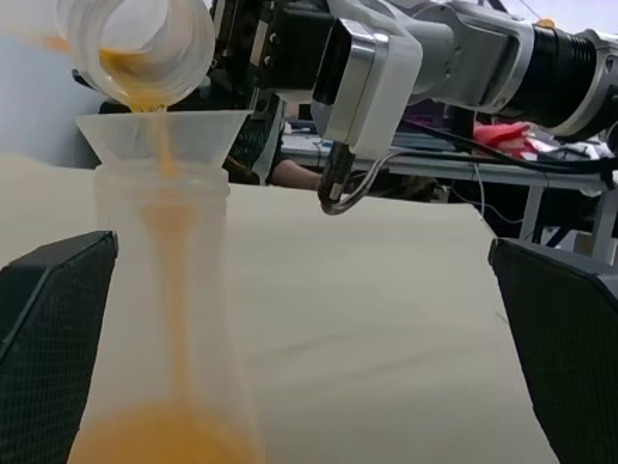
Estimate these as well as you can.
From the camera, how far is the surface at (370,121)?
About 20.6 centimeters from the camera.
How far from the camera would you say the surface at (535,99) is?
Maybe 30.9 centimeters.
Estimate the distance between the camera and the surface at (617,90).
The surface at (617,90) sits about 30.7 centimeters away.
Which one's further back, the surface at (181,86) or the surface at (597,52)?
Farther: the surface at (597,52)
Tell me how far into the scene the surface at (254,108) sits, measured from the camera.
About 22.3 centimeters from the camera.
